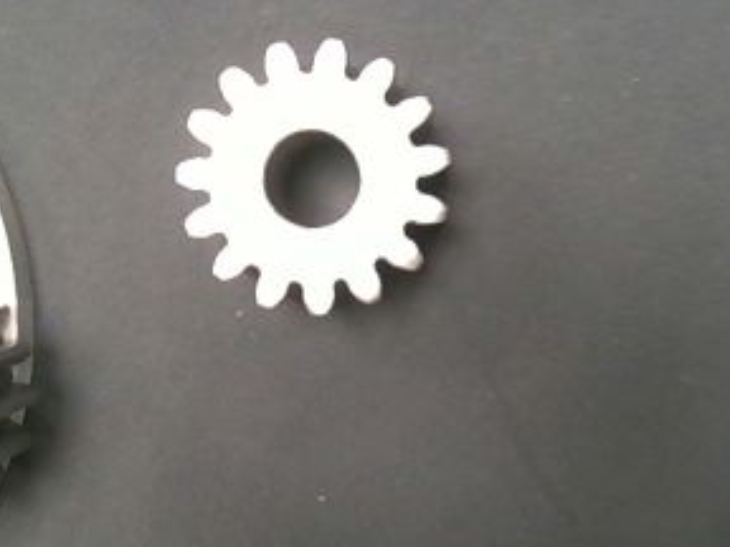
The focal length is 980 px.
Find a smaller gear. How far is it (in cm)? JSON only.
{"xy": [300, 102], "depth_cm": 14.9}
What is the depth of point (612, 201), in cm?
17.2
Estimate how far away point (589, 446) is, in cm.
17.8
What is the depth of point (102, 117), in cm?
17.7
